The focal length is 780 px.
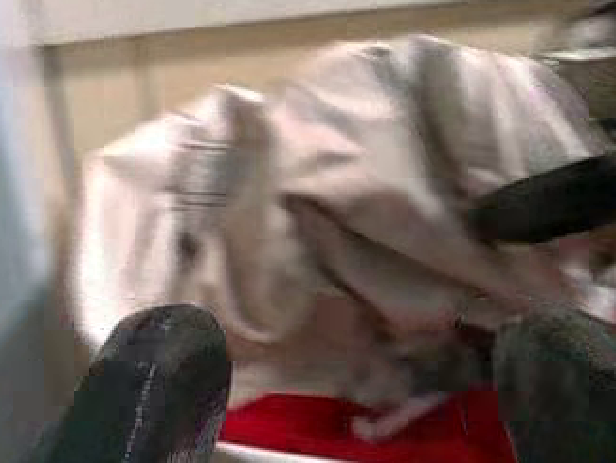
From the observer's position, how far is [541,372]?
9.1 cm

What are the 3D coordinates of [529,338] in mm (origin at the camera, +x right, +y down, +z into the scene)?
(27, 13, 94)

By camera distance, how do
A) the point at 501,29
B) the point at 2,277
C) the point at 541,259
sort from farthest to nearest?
1. the point at 501,29
2. the point at 541,259
3. the point at 2,277

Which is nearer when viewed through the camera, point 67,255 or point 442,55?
point 67,255

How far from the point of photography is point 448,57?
1.436ft

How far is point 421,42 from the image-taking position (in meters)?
0.450

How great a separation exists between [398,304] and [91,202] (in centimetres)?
16.4

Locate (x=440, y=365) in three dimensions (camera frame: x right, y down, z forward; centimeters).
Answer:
(7.2, 7.4, 41.8)

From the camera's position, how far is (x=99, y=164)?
39.9 centimetres

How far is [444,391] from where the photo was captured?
41.0 centimetres

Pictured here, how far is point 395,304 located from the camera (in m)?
0.400

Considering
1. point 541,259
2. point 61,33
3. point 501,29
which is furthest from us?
point 501,29

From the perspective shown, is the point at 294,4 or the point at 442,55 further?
the point at 294,4

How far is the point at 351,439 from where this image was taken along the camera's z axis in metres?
0.387

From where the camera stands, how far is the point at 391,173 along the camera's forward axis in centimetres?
41.6

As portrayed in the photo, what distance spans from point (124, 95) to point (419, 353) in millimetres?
292

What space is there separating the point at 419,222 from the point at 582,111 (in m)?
0.104

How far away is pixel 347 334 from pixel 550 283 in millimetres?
108

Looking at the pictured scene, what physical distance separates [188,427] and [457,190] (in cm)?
34.7

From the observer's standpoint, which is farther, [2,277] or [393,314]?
[393,314]

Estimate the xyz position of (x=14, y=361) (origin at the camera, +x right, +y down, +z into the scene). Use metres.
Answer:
(-0.135, 0.060, 0.346)

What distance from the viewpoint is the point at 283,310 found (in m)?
0.402

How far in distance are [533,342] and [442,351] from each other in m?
0.331
